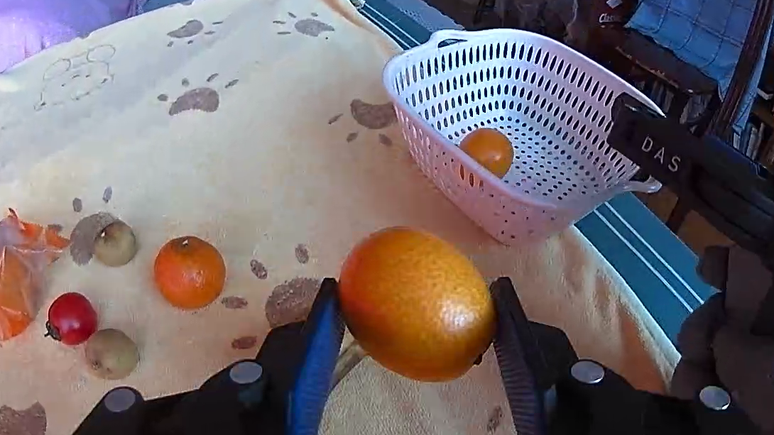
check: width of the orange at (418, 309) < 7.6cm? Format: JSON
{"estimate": true}
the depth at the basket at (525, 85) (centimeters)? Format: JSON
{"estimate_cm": 35.1}
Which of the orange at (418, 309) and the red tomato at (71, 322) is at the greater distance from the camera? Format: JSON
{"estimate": "red tomato"}
